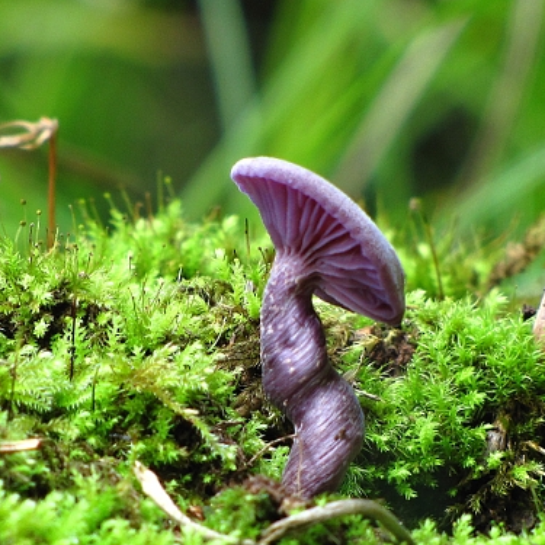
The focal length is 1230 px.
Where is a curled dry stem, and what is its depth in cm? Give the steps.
Position in the image: (278, 526)
Edges: (144, 491), (409, 532)
Span in pixels = sqrt((409 - 144)**2 + (532 - 491)**2) = 268 px
Physical span ~ 3.1 cm
Depth = focal length * physical span / span in pixels = 1230 * 3.1 / 268 = 14.2 cm
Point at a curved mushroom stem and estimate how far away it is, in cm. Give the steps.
Position in the image: (305, 384)
Edges: (279, 253), (332, 489)
Span in pixels = sqrt((332 - 279)**2 + (489 - 253)**2) = 242 px
Physical span ~ 3.1 cm
Depth = focal length * physical span / span in pixels = 1230 * 3.1 / 242 = 15.8 cm
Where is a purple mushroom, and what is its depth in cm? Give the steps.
Position in the image: (292, 321)
Edges: (307, 170), (324, 490)
Span in pixels = sqrt((324 - 307)**2 + (490 - 170)**2) = 320 px
Physical span ~ 4.1 cm
Depth = focal length * physical span / span in pixels = 1230 * 4.1 / 320 = 15.8 cm
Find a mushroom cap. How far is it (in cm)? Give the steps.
Position in the image: (326, 237)
Edges: (244, 159), (403, 314)
Span in pixels = sqrt((403 - 244)**2 + (314 - 159)**2) = 222 px
Physical span ~ 2.8 cm
Depth = focal length * physical span / span in pixels = 1230 * 2.8 / 222 = 15.5 cm
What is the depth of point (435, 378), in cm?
17.0
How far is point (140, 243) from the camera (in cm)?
19.6
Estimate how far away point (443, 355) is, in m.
0.171
